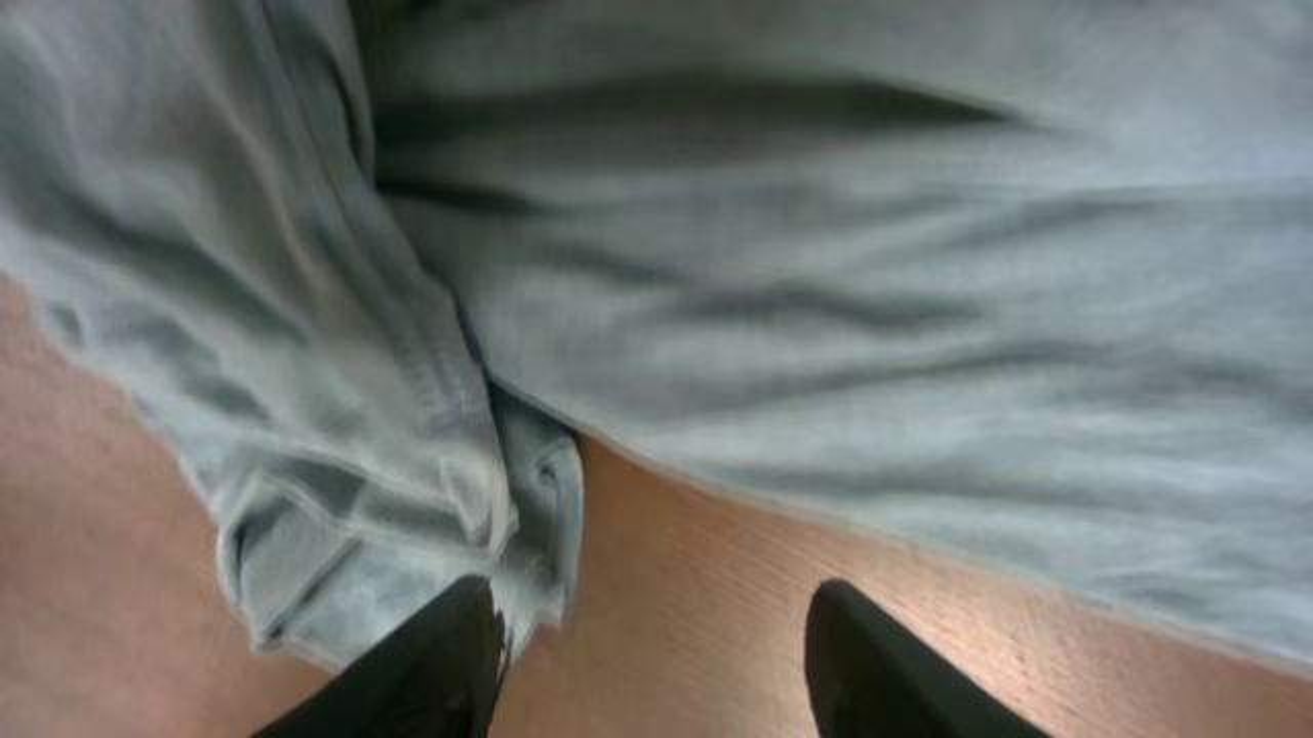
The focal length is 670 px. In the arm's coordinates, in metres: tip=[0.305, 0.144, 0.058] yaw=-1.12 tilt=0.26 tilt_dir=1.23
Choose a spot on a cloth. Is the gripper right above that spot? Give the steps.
Cloth: at (868, 247)
Going straight down, the gripper lands at: (704, 446)
Offset right in the image ~ 0.034 m
Offset up in the image ~ 0.047 m
Image right, in the arm's axes = (cos(yaw), sin(yaw)) = (cos(-1.12), sin(-1.12)) = (0.436, -0.900)
Image up, in the arm's axes = (-sin(yaw), cos(yaw)) = (0.900, 0.436)
Move = offset right * image right + offset up * image up = 0.034 * (0.436, -0.900) + 0.047 * (0.900, 0.436) = (0.057, -0.010) m
Goal = tip + move = (0.305, 0.144) + (0.057, -0.010) = (0.362, 0.134) m
Distance to move = sqrt(0.057**2 + (-0.010)**2) = 0.058 m
Lined up (within 0.02 m)? 0.058 >= 0.02, so no
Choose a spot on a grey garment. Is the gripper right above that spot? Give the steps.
Grey garment: at (208, 249)
Going straight down, the gripper lands at: (704, 446)
Offset right in the image ~ -0.086 m
Offset up in the image ~ 0.048 m
Image right, in the arm's axes = (cos(yaw), sin(yaw)) = (cos(-1.12), sin(-1.12)) = (0.436, -0.900)
Image up, in the arm's axes = (-sin(yaw), cos(yaw)) = (0.900, 0.436)
Move = offset right * image right + offset up * image up = -0.086 * (0.436, -0.900) + 0.048 * (0.900, 0.436) = (0.006, 0.098) m
Goal = tip + move = (0.305, 0.144) + (0.006, 0.098) = (0.311, 0.242) m
Distance to move = sqrt(0.006**2 + 0.098**2) = 0.098 m
Lined up (within 0.02 m)? 0.098 >= 0.02, so no
